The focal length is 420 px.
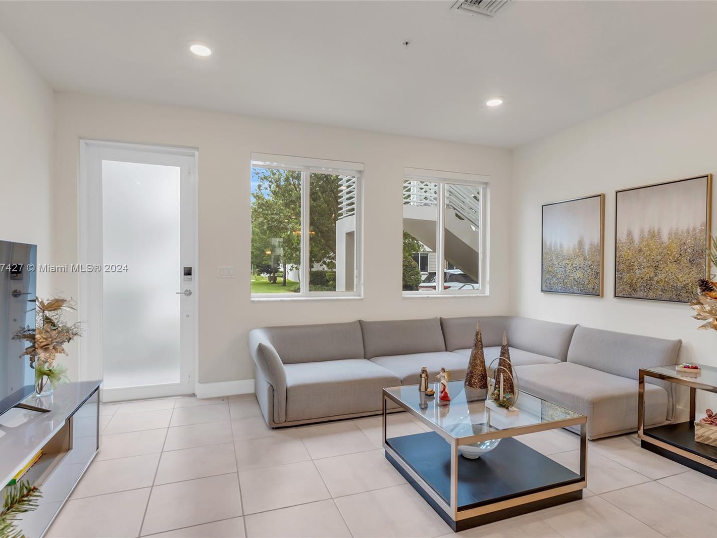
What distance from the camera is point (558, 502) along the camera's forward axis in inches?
87.3

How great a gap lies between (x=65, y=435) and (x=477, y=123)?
164 inches

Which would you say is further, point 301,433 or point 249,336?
point 249,336

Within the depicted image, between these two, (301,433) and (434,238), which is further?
(434,238)

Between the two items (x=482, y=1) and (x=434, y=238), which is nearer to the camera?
(x=482, y=1)

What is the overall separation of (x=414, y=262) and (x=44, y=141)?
11.8ft

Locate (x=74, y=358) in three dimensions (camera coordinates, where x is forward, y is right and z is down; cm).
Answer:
(368, -243, 77)

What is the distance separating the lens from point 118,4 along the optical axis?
2.39 metres

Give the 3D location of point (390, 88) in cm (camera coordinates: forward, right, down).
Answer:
(342, 26, -147)

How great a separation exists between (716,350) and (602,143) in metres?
2.04

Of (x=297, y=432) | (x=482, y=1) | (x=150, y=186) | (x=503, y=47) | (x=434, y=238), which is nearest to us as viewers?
(x=482, y=1)

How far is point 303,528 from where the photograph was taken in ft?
6.73

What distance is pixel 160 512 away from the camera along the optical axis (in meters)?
2.19

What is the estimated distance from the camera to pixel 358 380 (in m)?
3.47

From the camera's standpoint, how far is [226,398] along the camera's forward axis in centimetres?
402

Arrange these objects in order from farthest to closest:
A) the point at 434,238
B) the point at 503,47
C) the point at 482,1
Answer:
the point at 434,238 → the point at 503,47 → the point at 482,1

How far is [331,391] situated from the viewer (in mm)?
3375

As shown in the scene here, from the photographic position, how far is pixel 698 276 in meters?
3.14

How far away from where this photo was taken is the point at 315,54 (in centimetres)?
289

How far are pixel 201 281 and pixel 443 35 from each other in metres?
2.90

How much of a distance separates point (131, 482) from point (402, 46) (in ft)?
10.4

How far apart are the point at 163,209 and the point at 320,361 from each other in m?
2.10

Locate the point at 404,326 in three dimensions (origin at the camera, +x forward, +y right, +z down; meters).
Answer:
(4.46, 0.49, 0.61)
